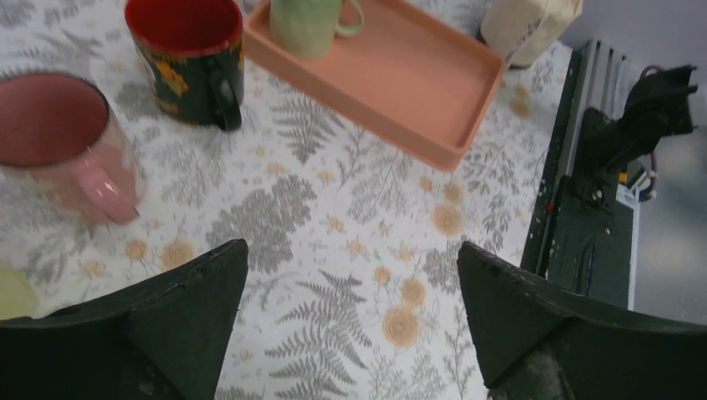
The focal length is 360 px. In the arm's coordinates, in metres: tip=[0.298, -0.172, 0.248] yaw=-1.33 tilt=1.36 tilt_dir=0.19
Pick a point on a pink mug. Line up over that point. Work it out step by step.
Pink mug: at (79, 132)
Spot straight below the gripper: (295, 329)
Offset right in the image ≈ -0.213 m
Offset up in the image ≈ 0.152 m
Image right, in the arm's axes = (cos(yaw), sin(yaw)) = (cos(-1.33), sin(-1.33)) = (0.238, -0.971)
Image up, in the arm's axes = (-sin(yaw), cos(yaw)) = (0.971, 0.238)
Move = offset right × image right + offset up × image up = -0.213 × (0.238, -0.971) + 0.152 × (0.971, 0.238) = (0.097, 0.243) m
New position = tip + move = (0.298, -0.172) + (0.097, 0.243) = (0.395, 0.071) m
Distance to move = √(0.097² + 0.243²) = 0.262 m
Already lined up (within 0.02 m)? 0.262 ≥ 0.02, so no
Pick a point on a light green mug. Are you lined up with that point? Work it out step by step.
Light green mug: at (305, 27)
Spot straight below the gripper: (295, 329)
Offset right in the image ≈ -0.022 m (as if seen from straight overhead; perspective puts the point's pixel right of the landing spot)
Offset up in the image ≈ 0.337 m
Image right, in the arm's axes = (cos(yaw), sin(yaw)) = (cos(-1.33), sin(-1.33)) = (0.238, -0.971)
Image up, in the arm's axes = (-sin(yaw), cos(yaw)) = (0.971, 0.238)
Move = offset right × image right + offset up × image up = -0.022 × (0.238, -0.971) + 0.337 × (0.971, 0.238) = (0.322, 0.102) m
New position = tip + move = (0.298, -0.172) + (0.322, 0.102) = (0.620, -0.070) m
Distance to move = √(0.322² + 0.102²) = 0.338 m
Lined up (within 0.02 m)? 0.338 ≥ 0.02, so no
